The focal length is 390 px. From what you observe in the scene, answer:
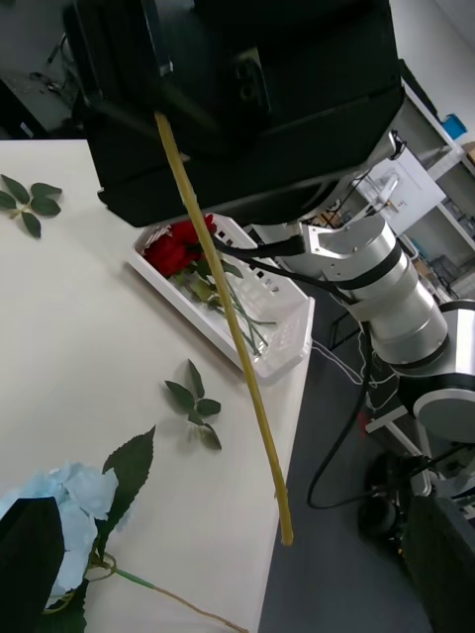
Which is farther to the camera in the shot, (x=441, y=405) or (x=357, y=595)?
(x=357, y=595)

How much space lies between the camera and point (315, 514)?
182.4 centimetres

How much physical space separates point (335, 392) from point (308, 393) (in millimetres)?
380

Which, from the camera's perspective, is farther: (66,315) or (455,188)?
(455,188)

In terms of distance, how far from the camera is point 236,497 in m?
0.531

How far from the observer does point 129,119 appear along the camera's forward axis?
99mm

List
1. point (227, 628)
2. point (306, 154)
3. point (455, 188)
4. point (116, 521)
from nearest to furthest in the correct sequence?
point (306, 154)
point (116, 521)
point (227, 628)
point (455, 188)

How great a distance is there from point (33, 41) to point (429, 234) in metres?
3.785

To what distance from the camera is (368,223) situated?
333 mm

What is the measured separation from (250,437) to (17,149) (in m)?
0.630

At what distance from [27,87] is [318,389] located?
244.4 cm

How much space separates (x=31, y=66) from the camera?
2.583m

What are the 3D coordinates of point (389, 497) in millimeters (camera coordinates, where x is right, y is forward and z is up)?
(828, 2072, -972)

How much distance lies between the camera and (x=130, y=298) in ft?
2.079

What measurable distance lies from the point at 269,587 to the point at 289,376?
1.032m

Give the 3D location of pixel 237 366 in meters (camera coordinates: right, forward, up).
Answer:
(0.003, 0.728, -0.093)

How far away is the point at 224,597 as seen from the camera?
0.430 meters

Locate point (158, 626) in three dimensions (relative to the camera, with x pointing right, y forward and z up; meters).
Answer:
(-0.073, 0.366, -0.296)

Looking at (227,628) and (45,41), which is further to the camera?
(45,41)

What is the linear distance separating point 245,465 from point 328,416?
202.0cm

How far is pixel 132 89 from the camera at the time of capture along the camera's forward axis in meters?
0.087

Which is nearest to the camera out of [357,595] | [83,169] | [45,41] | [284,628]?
[83,169]

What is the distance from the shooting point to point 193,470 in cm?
50.9
